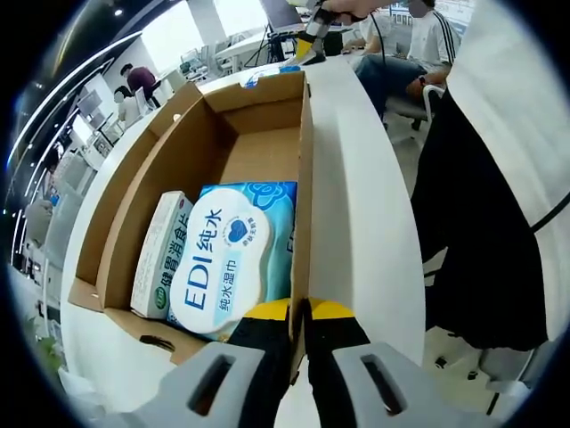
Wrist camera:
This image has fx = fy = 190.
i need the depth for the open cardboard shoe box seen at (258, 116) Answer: 247mm
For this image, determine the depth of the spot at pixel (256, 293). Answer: 107mm
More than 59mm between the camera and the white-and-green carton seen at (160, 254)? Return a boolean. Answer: True
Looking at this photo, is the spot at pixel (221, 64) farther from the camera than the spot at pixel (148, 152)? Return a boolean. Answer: True
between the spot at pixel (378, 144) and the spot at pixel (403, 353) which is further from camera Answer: The spot at pixel (378, 144)
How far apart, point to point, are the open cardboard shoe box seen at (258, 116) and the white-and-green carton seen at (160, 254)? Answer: 225mm
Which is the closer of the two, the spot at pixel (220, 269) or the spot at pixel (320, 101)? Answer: The spot at pixel (220, 269)
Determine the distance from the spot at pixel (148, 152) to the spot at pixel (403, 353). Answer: 467mm
